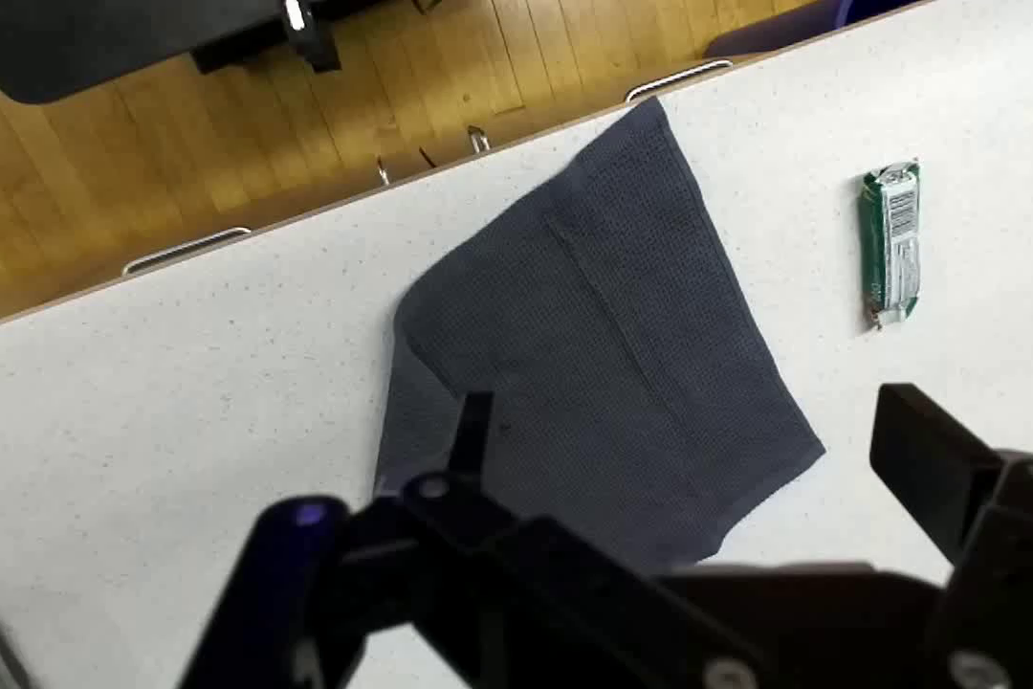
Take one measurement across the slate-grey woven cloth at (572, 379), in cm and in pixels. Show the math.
Real span ≈ 31.0 cm
Endpoints: (377, 472), (743, 298)
Span in the image = sqrt((743 - 377)^2 + (472 - 298)^2) = 405 px
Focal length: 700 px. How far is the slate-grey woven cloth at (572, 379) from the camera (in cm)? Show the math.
Depth = focal length * real span / span in the image = 700 * 31.0 / 405 = 53.6 cm
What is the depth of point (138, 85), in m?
1.147
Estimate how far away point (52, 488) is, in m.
0.474
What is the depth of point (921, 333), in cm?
60.4
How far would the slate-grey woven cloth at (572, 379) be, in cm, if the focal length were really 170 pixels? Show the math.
Depth = focal length * real span / span in the image = 170 * 31.0 / 405 = 13.0 cm
